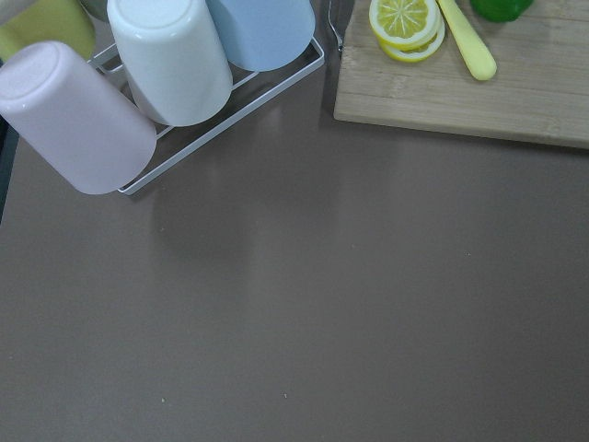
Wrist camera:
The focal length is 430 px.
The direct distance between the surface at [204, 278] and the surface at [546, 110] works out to 33.4 centimeters.
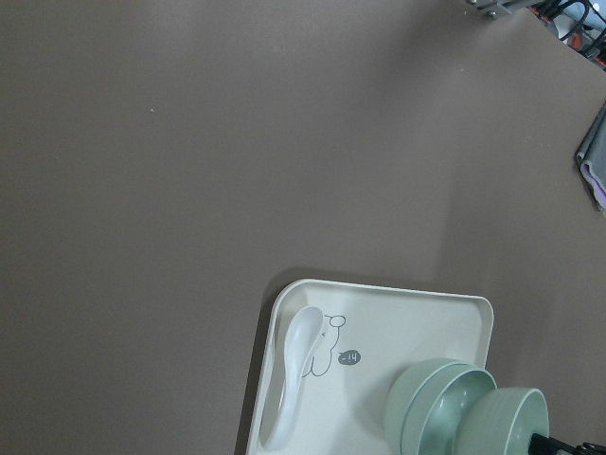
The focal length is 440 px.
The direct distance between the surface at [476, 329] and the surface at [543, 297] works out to 13.8 centimeters.
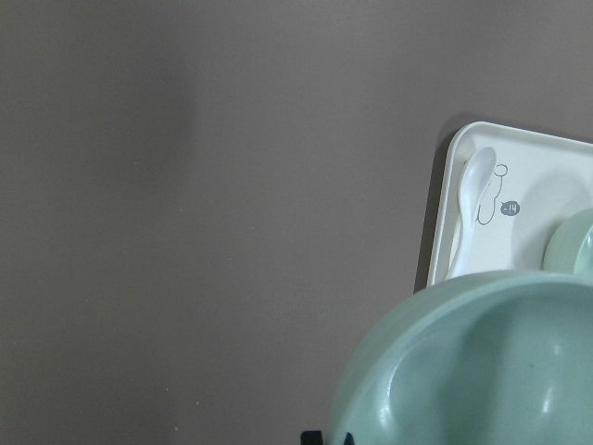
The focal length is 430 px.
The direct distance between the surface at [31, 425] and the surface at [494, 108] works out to 46.9 centimeters.
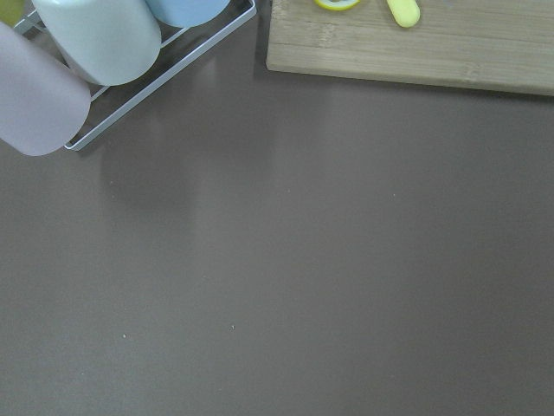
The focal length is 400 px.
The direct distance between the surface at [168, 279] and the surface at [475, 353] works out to 30.4 centimeters.
